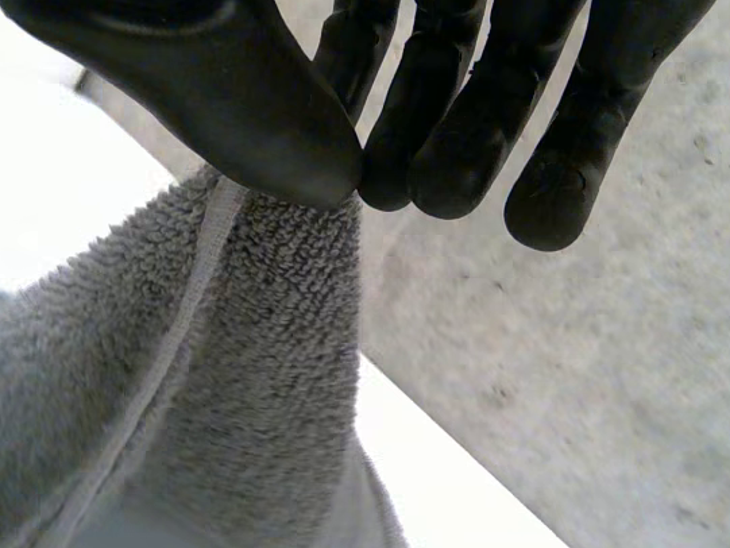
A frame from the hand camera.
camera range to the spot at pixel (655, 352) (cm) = 52
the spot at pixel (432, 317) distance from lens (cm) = 61
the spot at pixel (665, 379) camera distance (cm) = 52
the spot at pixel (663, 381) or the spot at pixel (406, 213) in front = spot at pixel (663, 381)
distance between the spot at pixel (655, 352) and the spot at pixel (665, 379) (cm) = 3
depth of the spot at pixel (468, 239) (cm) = 60
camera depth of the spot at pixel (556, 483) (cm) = 56
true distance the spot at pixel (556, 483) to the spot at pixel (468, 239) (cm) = 28
